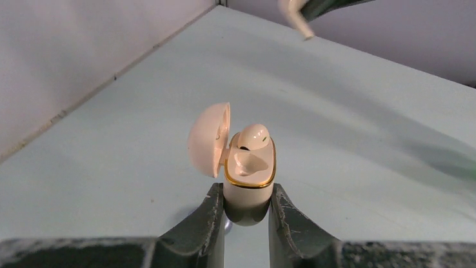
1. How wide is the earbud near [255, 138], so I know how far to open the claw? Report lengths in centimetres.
My estimate is 1.6 cm.
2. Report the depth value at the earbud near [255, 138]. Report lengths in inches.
Approximately 5.3 in.
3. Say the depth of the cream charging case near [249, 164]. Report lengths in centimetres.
That's 13.0 cm.
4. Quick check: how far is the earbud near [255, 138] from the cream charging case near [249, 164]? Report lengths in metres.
Roughly 0.014 m in a straight line.
